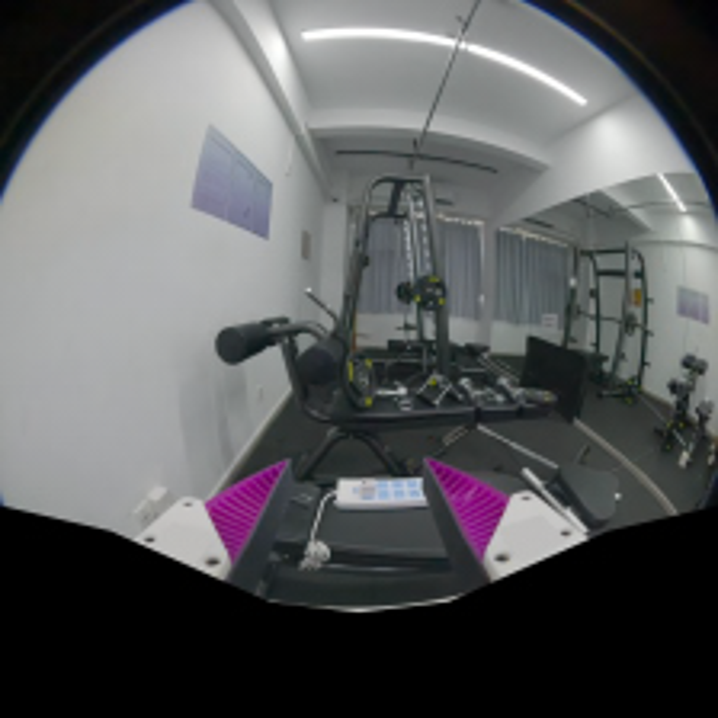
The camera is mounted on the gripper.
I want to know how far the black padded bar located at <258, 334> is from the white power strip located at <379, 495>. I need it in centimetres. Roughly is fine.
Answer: Estimated: 76 cm.
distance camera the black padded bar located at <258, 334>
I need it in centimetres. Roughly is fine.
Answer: About 109 cm from the camera.
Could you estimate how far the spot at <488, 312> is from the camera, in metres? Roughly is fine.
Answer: 4.68 m or so.
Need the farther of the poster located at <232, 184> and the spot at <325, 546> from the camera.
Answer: The poster located at <232, 184> is further away.
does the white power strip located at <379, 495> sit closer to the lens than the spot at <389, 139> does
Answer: Yes
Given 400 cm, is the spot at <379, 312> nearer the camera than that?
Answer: No
